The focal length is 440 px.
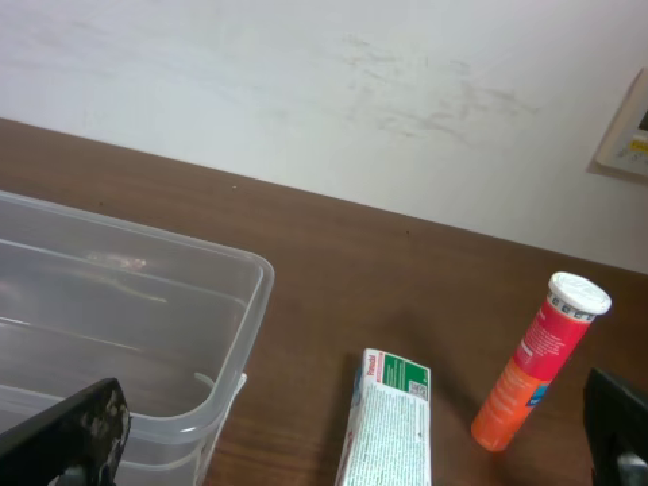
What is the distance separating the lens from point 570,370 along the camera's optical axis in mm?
406

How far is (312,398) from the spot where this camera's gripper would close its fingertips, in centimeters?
23.2

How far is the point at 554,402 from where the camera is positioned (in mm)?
362

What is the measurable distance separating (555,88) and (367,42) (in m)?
0.240

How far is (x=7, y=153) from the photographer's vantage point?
531 mm

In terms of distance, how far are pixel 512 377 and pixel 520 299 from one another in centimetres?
24.5

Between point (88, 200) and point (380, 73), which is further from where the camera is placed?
point (380, 73)

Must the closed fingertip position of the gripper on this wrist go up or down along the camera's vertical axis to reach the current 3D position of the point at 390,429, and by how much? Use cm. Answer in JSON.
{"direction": "down", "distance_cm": 7.9}

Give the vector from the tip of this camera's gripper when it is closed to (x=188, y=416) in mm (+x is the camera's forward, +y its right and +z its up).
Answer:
(79, -56, -34)

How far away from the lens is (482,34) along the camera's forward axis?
1.678 ft

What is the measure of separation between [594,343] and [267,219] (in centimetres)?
38.9

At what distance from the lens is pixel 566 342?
0.251 m

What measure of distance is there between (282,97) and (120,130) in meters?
0.233

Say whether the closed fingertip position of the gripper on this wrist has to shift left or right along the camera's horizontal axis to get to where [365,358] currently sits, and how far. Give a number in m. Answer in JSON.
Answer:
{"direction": "right", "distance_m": 0.027}

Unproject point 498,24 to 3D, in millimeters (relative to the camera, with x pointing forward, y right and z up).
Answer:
(505, 206, 256)

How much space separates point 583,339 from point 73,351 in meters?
0.476

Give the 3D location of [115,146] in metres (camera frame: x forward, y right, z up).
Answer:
(0.621, -0.292, 0.135)

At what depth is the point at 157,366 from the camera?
0.308 meters

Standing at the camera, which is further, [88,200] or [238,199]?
[238,199]

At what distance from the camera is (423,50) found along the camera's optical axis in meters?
0.528

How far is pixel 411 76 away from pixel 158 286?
412mm

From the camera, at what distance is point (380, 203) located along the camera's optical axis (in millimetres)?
629

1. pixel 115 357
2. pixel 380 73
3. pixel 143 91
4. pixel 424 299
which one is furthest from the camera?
pixel 143 91

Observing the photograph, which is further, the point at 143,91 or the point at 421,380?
the point at 143,91

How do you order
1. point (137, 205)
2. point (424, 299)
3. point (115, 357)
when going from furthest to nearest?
1. point (137, 205)
2. point (424, 299)
3. point (115, 357)

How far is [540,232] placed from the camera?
62.8 centimetres

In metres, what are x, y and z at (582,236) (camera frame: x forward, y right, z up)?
(0.624, 0.377, 0.009)
